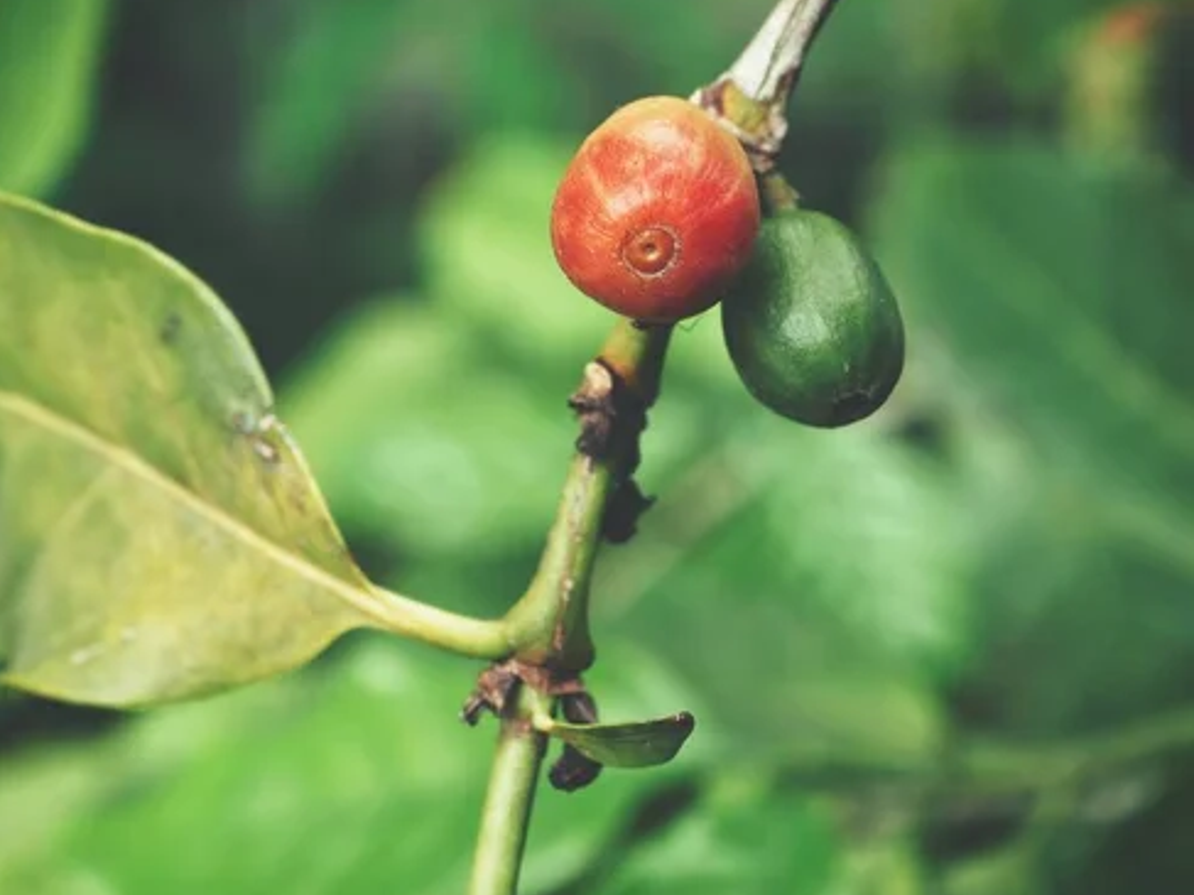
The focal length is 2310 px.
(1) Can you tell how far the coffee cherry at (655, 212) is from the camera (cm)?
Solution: 14.0 cm
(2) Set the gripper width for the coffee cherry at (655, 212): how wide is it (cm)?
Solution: 1.3 cm
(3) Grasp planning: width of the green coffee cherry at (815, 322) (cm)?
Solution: 1.1 cm
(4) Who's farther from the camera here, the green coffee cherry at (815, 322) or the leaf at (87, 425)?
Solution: The leaf
